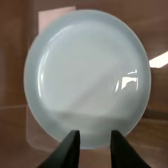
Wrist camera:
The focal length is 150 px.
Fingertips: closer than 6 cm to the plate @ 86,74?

no

